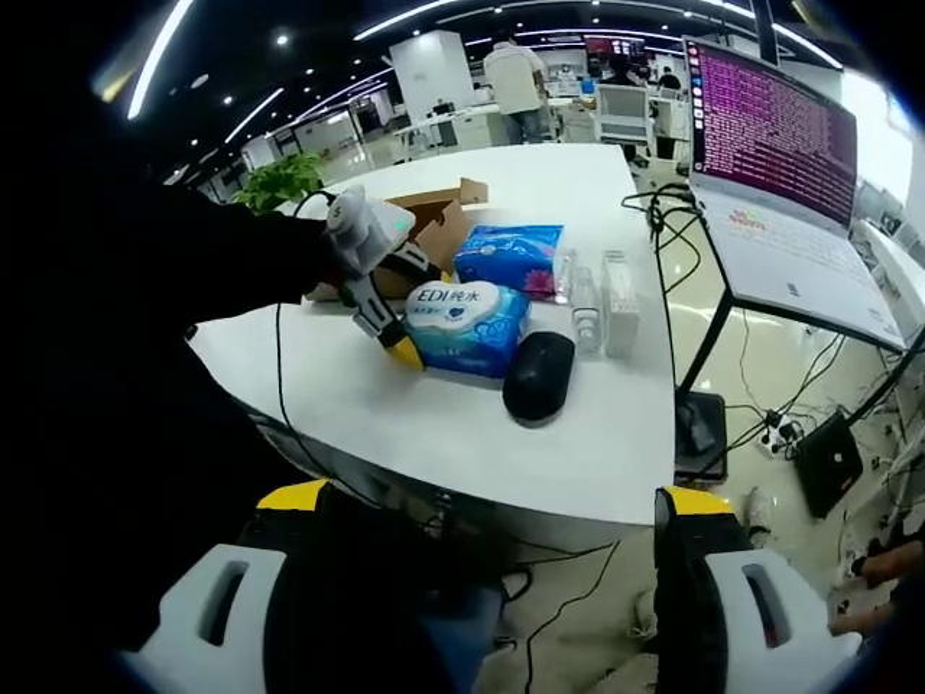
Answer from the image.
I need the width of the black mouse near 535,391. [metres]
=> 0.055 metres.
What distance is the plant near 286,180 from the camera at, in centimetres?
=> 77.3 centimetres.
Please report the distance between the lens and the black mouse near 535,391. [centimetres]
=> 26.8 centimetres.
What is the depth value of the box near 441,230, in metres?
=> 0.417 metres.
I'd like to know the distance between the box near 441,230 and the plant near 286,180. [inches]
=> 33.2 inches.
